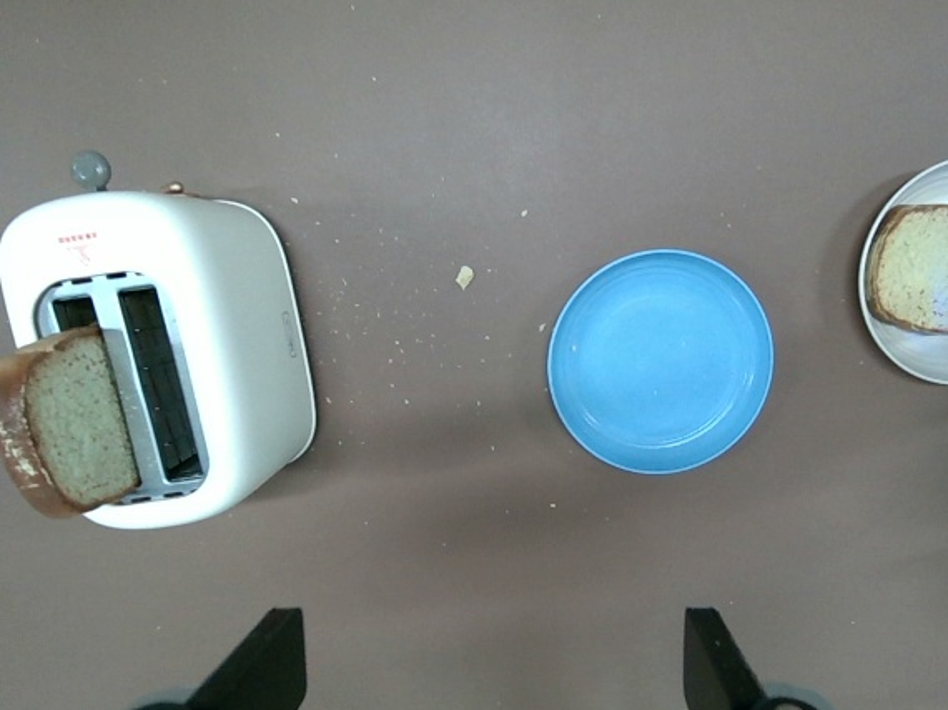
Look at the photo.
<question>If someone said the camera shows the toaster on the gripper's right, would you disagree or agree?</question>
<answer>disagree</answer>
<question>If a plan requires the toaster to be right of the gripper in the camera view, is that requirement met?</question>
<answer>no</answer>
